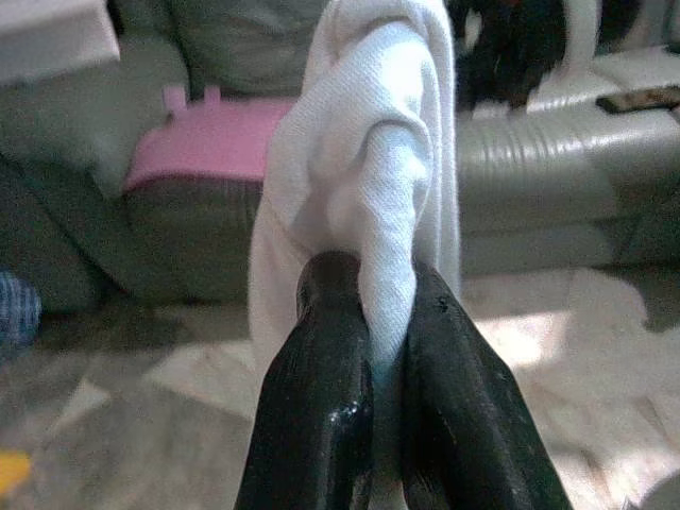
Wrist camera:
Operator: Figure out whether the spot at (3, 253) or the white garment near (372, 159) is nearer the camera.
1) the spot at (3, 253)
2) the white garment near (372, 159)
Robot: 2
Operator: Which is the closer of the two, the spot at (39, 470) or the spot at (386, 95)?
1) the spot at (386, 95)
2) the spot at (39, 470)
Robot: 1
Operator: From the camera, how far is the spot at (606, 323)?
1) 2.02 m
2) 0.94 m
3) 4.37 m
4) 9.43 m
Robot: 2
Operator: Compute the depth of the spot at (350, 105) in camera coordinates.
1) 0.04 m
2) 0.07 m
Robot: 2
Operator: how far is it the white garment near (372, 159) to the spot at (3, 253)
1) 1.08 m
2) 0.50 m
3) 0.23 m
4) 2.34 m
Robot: 1
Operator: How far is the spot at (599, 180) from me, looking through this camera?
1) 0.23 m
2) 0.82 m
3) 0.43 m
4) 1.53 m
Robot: 2
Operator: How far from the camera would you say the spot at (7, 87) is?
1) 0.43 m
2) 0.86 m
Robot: 2
